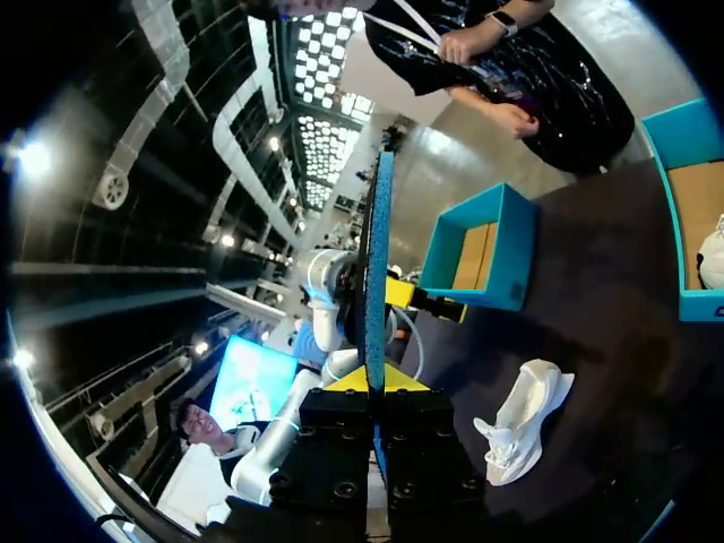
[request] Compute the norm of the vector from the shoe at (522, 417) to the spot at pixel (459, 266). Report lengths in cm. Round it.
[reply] 60 cm
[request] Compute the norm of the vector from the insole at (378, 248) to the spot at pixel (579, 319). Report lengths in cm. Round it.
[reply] 49 cm
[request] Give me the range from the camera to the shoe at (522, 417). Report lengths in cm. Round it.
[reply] 35 cm
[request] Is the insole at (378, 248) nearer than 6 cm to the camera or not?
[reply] no
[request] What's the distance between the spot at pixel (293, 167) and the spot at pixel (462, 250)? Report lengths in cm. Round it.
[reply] 797 cm
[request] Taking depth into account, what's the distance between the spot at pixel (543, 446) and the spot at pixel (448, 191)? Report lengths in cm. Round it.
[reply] 331 cm
